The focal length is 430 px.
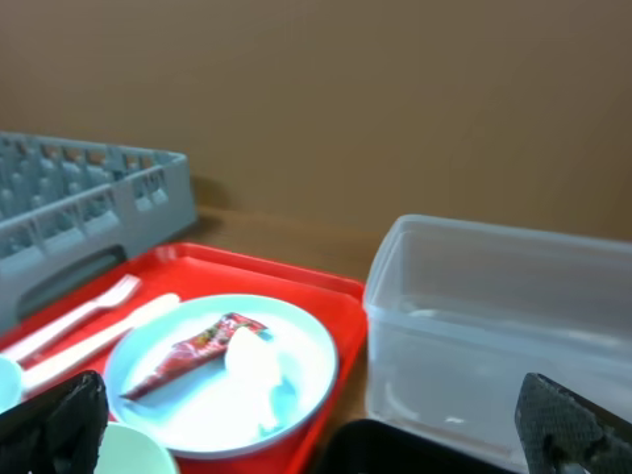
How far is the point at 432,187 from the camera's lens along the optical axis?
585 mm

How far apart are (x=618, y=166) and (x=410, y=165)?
0.242 metres

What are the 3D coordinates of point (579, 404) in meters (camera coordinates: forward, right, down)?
(0.076, 0.047, 0.030)

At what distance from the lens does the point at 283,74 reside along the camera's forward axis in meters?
0.593

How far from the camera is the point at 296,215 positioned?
2.213ft

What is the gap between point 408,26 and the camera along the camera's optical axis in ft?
1.698

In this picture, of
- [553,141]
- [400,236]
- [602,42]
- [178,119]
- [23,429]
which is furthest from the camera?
[178,119]

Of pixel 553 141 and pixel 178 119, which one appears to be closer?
pixel 553 141

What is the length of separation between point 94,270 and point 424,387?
391 mm

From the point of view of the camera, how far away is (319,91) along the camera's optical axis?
1.923ft

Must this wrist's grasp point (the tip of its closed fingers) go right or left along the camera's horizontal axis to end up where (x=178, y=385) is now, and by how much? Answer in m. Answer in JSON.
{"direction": "left", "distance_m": 0.110}

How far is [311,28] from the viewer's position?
21.90 inches

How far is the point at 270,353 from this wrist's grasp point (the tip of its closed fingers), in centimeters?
25.2

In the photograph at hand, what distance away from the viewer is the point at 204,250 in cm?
54.4

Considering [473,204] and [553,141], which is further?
[473,204]

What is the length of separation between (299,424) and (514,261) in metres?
0.251

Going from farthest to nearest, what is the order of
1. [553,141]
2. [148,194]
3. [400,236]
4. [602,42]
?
[148,194] → [553,141] → [602,42] → [400,236]

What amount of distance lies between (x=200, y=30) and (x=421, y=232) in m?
0.442

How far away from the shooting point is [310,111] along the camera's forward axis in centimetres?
60.1

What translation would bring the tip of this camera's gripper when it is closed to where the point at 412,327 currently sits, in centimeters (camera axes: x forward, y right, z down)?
(17.5, 6.2, 2.2)

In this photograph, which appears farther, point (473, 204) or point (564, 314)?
point (473, 204)

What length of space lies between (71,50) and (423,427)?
765 millimetres

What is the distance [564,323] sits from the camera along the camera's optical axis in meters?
0.416

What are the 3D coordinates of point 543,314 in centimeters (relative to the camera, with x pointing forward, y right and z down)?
(42.0, 22.3, 7.6)

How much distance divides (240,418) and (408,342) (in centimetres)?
14.0

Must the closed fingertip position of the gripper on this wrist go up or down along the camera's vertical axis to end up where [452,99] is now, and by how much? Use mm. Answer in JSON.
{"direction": "up", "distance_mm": 206}

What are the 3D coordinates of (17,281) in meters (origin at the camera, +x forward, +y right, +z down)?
(0.405, -0.287, 0.042)
